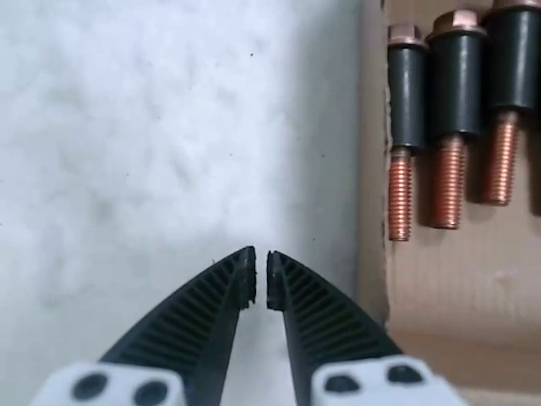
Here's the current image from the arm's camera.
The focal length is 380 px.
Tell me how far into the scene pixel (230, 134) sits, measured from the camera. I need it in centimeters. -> 19.0 centimeters.
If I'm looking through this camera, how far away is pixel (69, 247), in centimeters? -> 18.9 centimeters.
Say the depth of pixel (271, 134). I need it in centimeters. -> 18.9 centimeters.
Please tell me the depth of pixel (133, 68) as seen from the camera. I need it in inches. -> 7.6 inches.
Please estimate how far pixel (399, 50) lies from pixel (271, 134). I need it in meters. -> 0.069 meters.
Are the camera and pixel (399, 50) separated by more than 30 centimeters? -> Nope.
